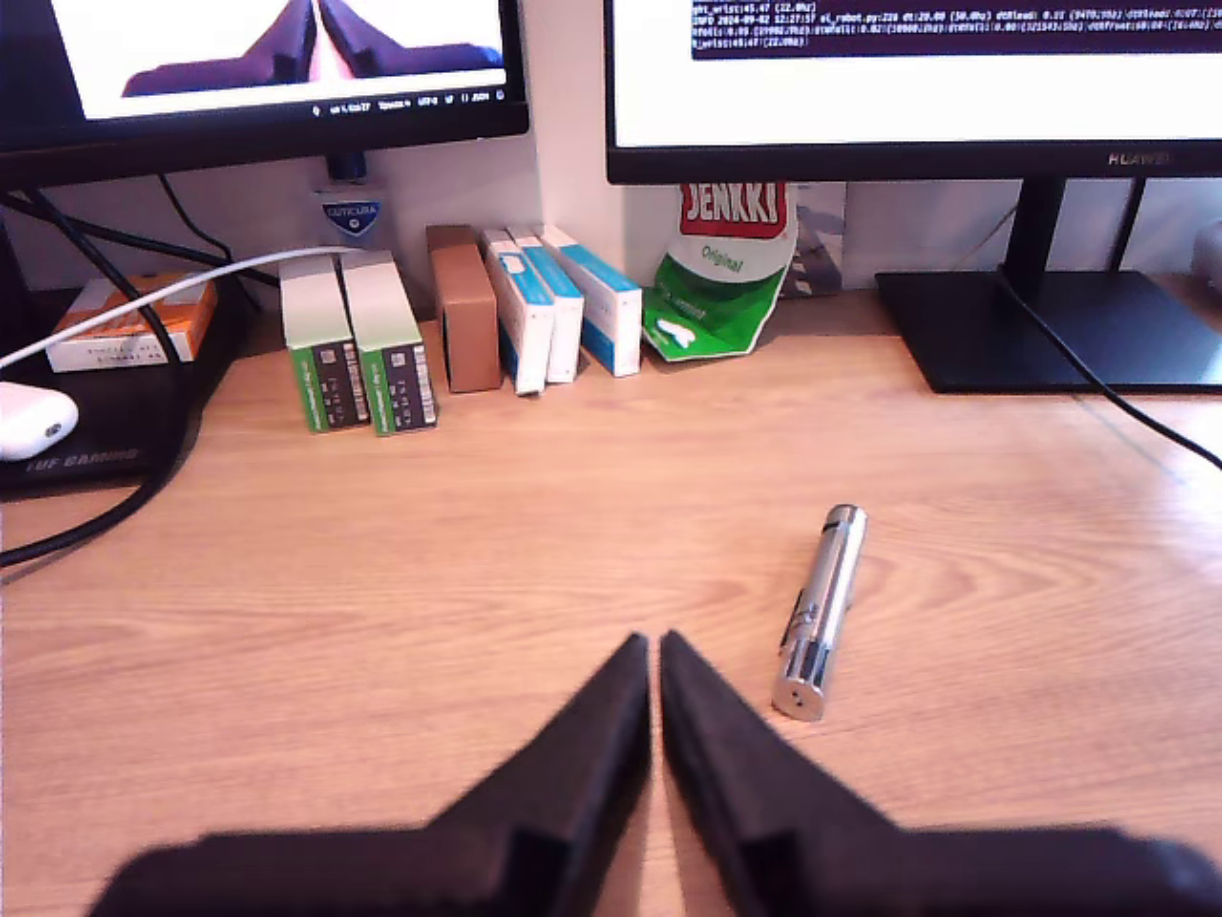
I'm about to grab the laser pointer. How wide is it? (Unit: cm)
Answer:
1.7 centimetres
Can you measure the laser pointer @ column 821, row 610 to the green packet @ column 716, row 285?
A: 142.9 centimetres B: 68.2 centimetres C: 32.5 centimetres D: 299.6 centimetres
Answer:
C
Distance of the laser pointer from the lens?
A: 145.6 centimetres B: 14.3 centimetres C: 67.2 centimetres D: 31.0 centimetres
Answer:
D
